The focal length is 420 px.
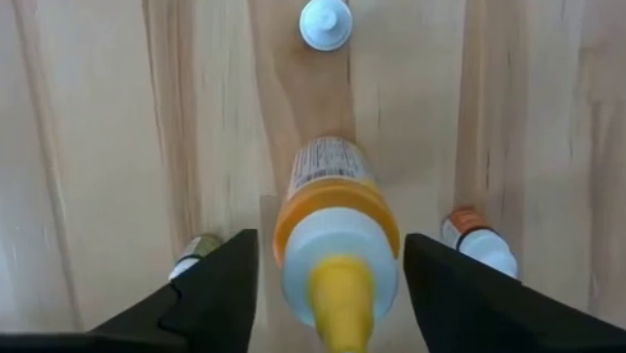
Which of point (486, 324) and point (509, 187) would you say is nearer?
point (486, 324)

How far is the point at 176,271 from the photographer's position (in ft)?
0.539

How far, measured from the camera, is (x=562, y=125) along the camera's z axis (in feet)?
0.586

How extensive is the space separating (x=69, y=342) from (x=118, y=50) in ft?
0.540

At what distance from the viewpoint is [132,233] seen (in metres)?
0.194

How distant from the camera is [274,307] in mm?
205

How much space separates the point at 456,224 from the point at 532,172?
42 mm

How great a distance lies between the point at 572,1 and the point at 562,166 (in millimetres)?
67

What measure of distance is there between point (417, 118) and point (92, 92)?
141mm

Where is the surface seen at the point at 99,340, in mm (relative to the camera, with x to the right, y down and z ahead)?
(-19, 15, 36)

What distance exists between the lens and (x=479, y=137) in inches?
7.10

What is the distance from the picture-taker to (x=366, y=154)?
0.183 meters

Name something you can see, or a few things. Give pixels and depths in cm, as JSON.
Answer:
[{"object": "upright small bottle", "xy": [332, 239], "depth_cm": 9.2}]

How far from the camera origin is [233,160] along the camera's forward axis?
0.605ft

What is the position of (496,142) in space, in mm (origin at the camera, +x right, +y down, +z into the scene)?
(78, -15, 181)

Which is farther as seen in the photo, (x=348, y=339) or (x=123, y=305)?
(x=123, y=305)

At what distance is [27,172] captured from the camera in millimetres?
186

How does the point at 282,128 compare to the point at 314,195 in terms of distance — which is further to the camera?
the point at 282,128
